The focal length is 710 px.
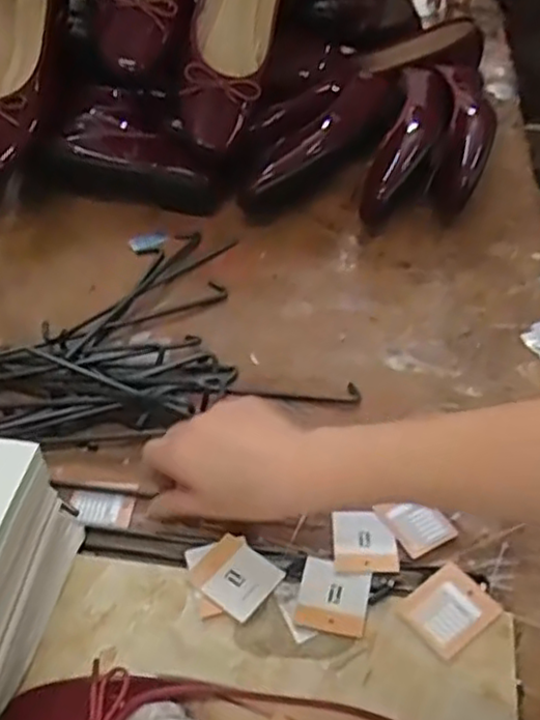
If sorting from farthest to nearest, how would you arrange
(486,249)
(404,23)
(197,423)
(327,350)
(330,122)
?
(404,23) → (330,122) → (486,249) → (327,350) → (197,423)

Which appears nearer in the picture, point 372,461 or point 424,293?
point 372,461

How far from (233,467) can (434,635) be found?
160 mm

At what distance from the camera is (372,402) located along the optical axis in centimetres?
56.9

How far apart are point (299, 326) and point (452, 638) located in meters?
0.31

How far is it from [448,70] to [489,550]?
1.757 ft

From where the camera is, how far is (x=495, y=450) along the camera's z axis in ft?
1.25

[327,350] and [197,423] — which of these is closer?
[197,423]

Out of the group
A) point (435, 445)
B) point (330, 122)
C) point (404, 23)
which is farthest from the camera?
point (404, 23)

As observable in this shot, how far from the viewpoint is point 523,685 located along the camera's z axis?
1.375 ft

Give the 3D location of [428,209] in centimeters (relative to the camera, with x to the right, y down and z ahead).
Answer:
(16.4, -15.5, 74.8)

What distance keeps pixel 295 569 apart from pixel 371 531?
58 millimetres

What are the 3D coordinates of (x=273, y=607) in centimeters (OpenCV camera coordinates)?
(0.2, 15.7, 44.8)

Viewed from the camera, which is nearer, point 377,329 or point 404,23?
point 377,329

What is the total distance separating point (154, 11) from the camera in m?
0.65

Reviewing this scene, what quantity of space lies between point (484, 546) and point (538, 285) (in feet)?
0.95

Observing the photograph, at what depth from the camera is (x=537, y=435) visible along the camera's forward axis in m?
0.37

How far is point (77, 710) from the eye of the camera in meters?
0.38

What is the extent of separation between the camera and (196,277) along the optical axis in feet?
2.31

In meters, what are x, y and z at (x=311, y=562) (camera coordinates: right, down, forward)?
(0.028, 0.135, 0.472)

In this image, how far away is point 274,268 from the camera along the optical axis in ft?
2.33

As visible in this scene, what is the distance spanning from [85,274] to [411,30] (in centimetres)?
53.1

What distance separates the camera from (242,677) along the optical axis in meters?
0.43
